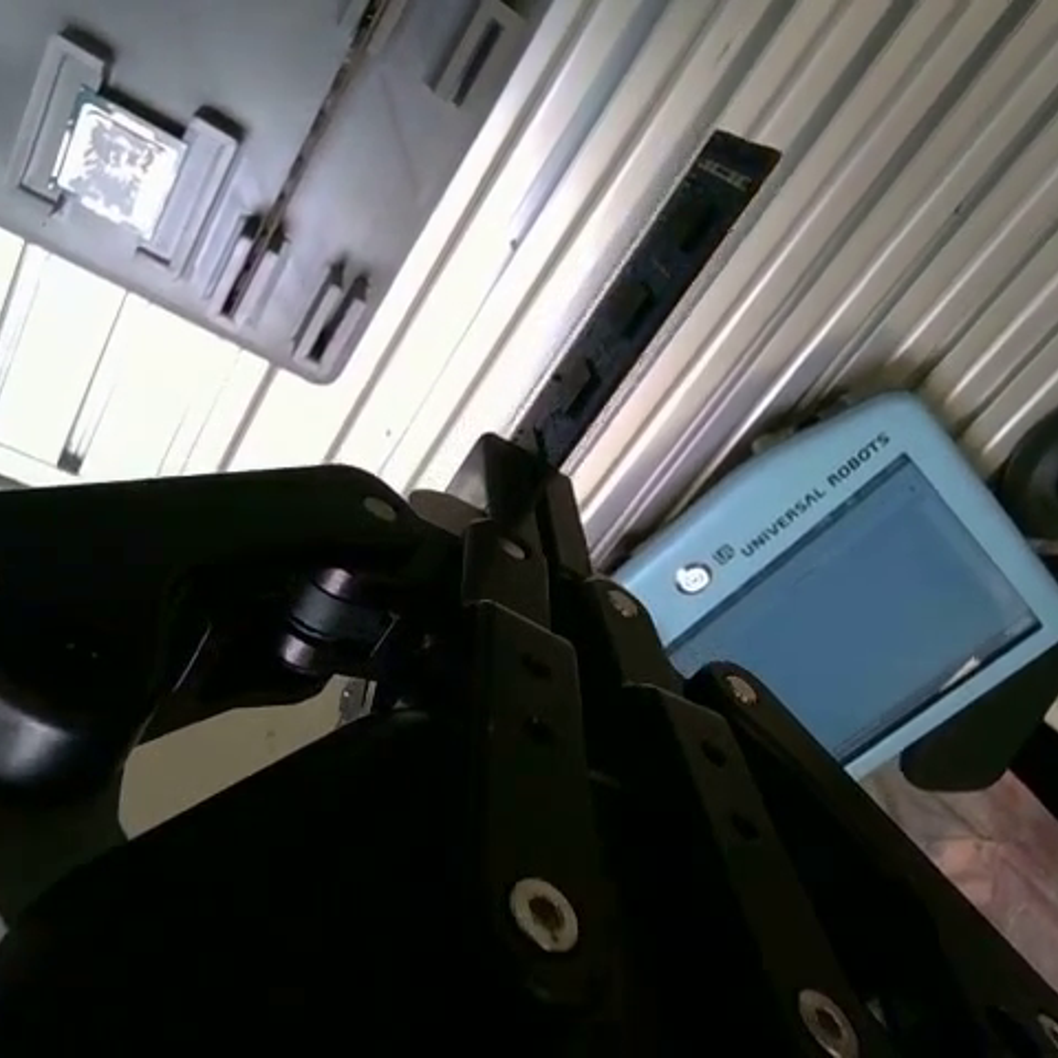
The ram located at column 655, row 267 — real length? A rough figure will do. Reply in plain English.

Based on the photo, the length of the ram located at column 655, row 267 is estimated at 6 centimeters.

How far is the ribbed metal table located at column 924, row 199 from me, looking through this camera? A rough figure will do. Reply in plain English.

The distance between the lens and the ribbed metal table located at column 924, row 199 is 36 centimeters.

